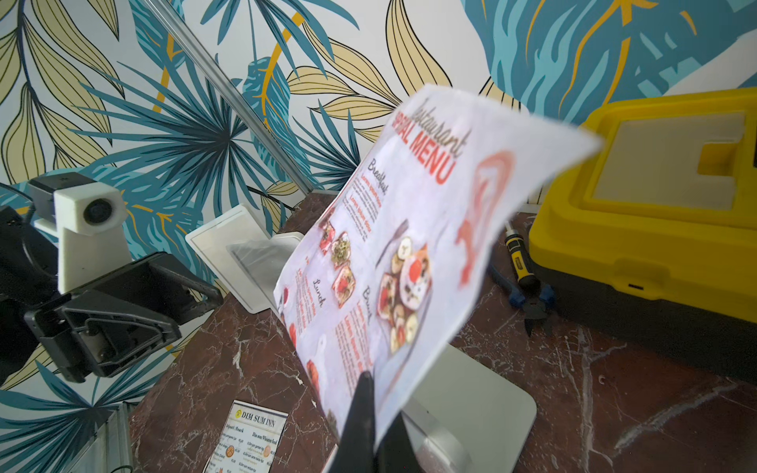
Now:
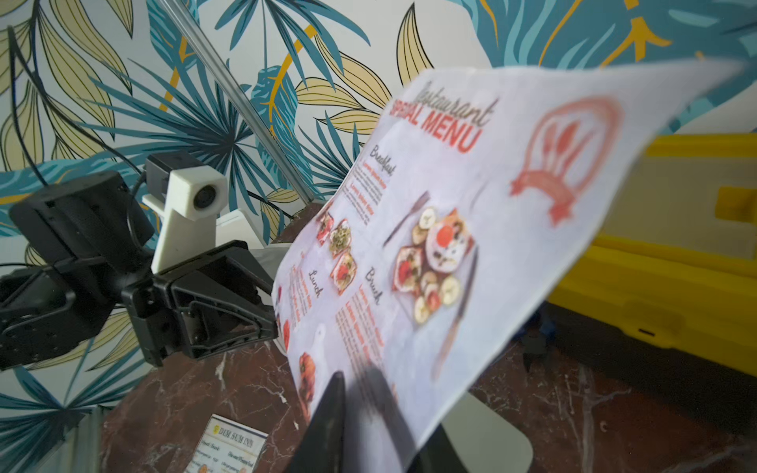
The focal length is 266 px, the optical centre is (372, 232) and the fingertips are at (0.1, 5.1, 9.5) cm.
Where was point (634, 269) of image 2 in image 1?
[622, 228]
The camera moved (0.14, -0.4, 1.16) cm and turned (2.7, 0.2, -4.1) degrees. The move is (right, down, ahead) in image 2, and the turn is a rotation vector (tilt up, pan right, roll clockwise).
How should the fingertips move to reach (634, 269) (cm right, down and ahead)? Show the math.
Same point in image 1: (622, 228)
Lens distortion: small
With the camera's turn undone = (622, 228) rotated by (-2.7, -0.2, 4.1) degrees = (620, 258)
Shift in x = 620 − 634 = -14 px
Pixels from centre = 620 − 372 = 248 px
Depth = (focal length × move right − pixels from centre × move ahead) ÷ shift = (266 × 0.14 − 248 × 1.16) ÷ (-14) = (37.24 − 287.68) ÷ (-14) = -250.44 ÷ (-14) = 17.9 cm
Right of the camera ≈ 17.7 cm
Down from the camera ≈ 2.3 cm
From the fingertips = (right, down, depth) − fingertips = (17.7, 2.3, 17.9) − (0.1, 5.1, 9.5) = (17.6, -2.8, 8.4) cm
Would closing now pinch that exact spot? no
